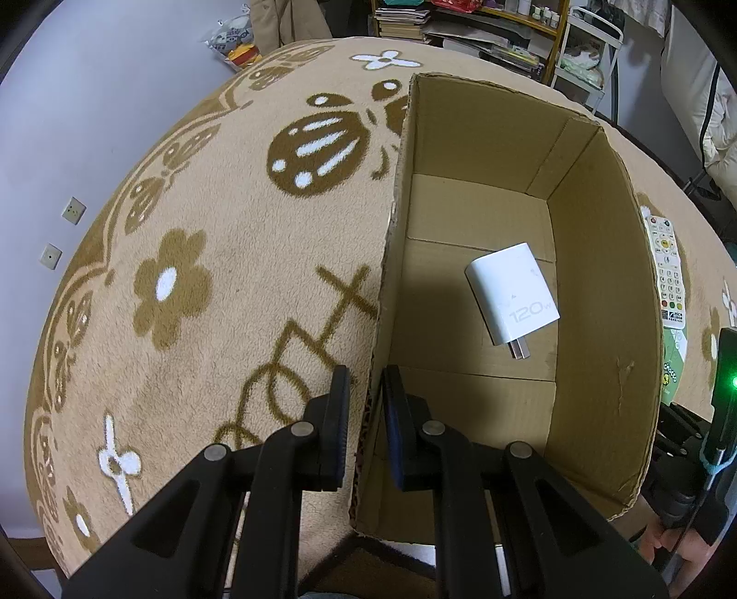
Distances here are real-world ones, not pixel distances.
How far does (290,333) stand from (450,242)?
0.141 m

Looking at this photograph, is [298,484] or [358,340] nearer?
[298,484]

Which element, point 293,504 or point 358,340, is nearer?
point 293,504

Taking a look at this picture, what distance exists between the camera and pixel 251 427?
189mm

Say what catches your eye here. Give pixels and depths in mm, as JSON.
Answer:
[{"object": "open cardboard box", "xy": [599, 277], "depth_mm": 140}, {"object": "patterned rug", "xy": [207, 277], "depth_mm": 225}]

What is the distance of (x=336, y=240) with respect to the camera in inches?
8.80

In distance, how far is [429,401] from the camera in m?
0.182

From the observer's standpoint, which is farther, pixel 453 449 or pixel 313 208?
pixel 313 208

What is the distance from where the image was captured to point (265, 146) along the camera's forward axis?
0.266 metres

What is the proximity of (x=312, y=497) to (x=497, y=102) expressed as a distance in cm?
30.5

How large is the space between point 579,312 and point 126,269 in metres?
0.441

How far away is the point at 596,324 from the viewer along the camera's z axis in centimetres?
13.9

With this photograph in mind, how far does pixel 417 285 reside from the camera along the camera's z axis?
0.675 feet

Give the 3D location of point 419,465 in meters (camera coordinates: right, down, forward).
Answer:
(0.015, 0.044, 0.066)

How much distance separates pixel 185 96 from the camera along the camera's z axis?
653 millimetres

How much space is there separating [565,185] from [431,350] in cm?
17.9

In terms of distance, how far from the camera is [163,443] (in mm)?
184

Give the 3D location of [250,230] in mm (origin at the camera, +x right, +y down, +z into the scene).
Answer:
(-102, -63, 234)
